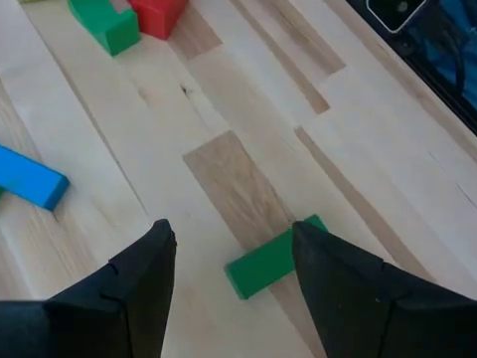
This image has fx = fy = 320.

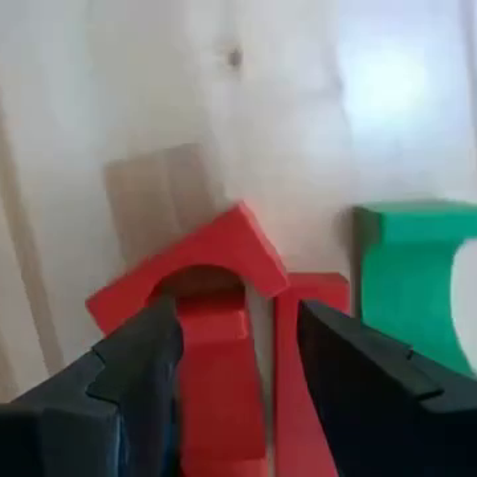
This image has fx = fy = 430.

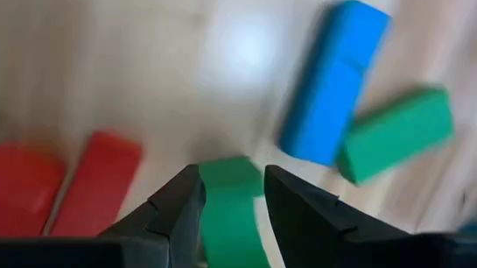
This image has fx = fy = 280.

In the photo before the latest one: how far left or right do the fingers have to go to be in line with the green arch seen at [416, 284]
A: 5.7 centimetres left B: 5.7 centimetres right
B
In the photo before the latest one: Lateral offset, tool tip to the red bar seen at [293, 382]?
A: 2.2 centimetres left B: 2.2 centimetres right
B
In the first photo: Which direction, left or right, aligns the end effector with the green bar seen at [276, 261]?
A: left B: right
B
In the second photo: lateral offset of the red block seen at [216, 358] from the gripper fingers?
0.4 centimetres left
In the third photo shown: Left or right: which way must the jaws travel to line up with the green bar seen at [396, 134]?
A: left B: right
B
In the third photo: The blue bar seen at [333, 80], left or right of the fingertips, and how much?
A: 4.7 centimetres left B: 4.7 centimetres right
B
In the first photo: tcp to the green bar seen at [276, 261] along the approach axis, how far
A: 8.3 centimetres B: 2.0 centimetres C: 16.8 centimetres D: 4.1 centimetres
A
